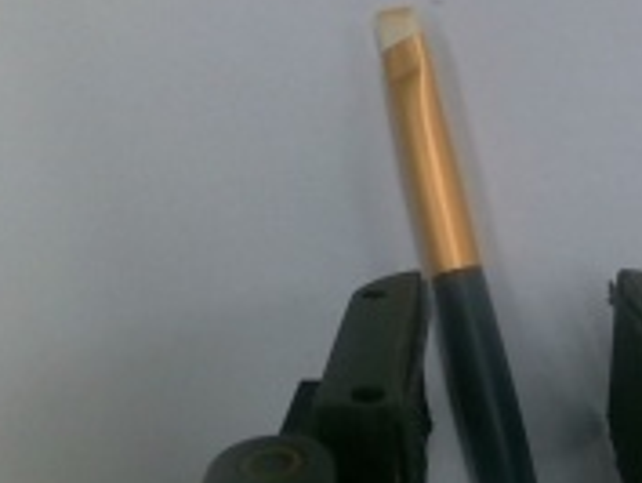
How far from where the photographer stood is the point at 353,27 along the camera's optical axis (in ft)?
0.42

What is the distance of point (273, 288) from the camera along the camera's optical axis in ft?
0.40

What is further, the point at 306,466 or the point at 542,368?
the point at 542,368

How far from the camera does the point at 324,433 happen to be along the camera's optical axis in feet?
0.23

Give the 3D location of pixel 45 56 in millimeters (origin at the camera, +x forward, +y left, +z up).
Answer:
(136, 43, 29)

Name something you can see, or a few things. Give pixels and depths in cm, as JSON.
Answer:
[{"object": "handle", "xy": [487, 390], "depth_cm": 10.9}]

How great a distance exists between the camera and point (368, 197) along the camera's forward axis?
0.12 m

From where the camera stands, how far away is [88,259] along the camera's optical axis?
0.13 meters

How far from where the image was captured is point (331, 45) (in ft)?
0.42

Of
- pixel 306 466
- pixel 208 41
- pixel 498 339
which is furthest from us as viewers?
pixel 208 41

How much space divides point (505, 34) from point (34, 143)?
0.248ft

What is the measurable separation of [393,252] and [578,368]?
1.28 inches

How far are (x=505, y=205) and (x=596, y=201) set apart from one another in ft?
0.04

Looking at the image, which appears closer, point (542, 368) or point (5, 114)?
point (542, 368)

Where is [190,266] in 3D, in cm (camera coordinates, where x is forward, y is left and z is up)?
(12.5, 1.9, -0.4)

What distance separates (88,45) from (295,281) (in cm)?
5.1

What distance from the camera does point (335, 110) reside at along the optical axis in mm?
125

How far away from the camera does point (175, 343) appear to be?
0.12 meters
